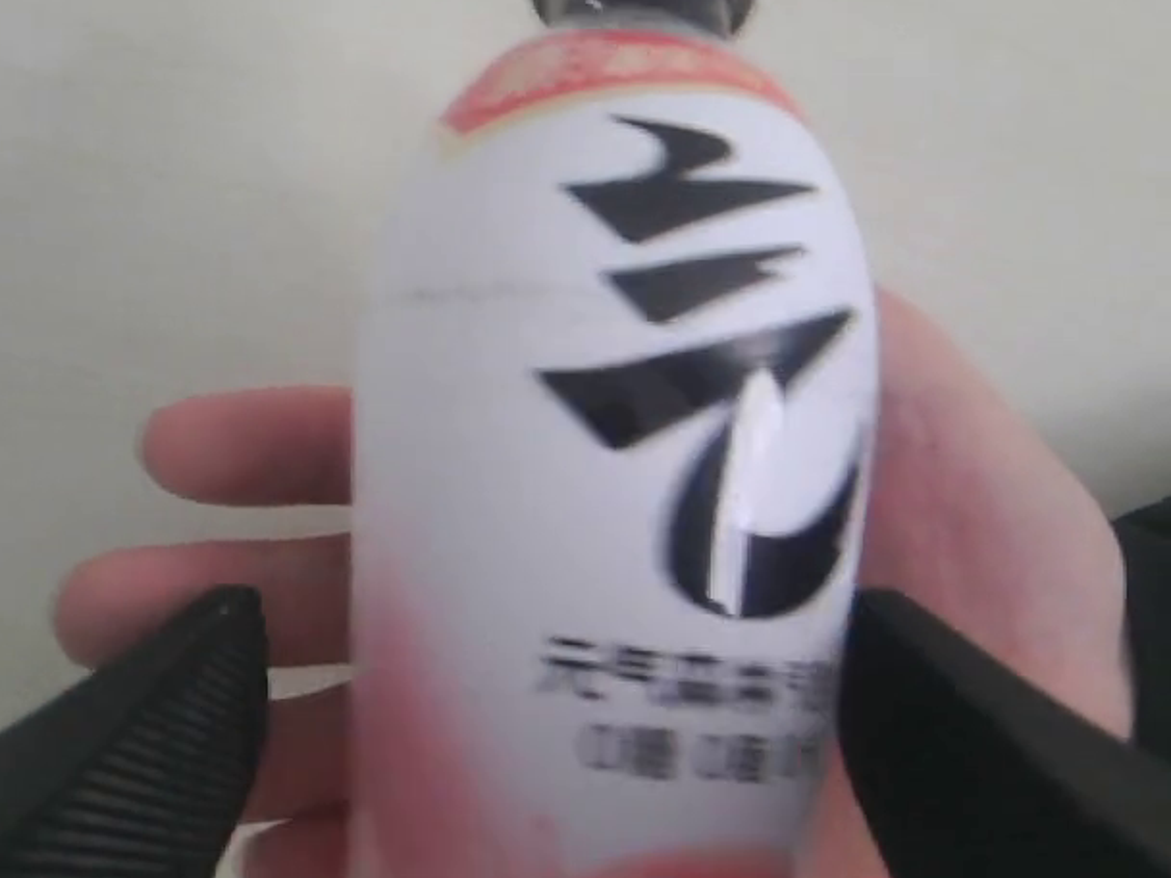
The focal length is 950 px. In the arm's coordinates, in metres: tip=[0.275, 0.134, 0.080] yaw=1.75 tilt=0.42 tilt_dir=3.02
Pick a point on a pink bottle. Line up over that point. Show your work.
Pink bottle: pixel (615, 451)
Going straight down, the gripper lands at: (564, 658)
Error right in the image ≈ 0.000 m
Error up in the image ≈ 0.027 m
Image right, in the arm's axes = (cos(yaw), sin(yaw)) = (cos(1.75), sin(1.75)) = (-0.178, 0.984)
Image up, in the arm's axes = (-sin(yaw), cos(yaw)) = (-0.984, -0.178)
Move = error right · image right + error up · image up = 0.000 · (-0.178, 0.984) + 0.027 · (-0.984, -0.178) = (-0.027, -0.005) m
Goal = tip + move = (0.275, 0.134) + (-0.027, -0.005) = (0.248, 0.129) m
Length of the move = √((-0.027)² + (-0.005)²) = 0.027 m
Lined up before the move (within 0.02 m)? 0.027 ≥ 0.02, so no
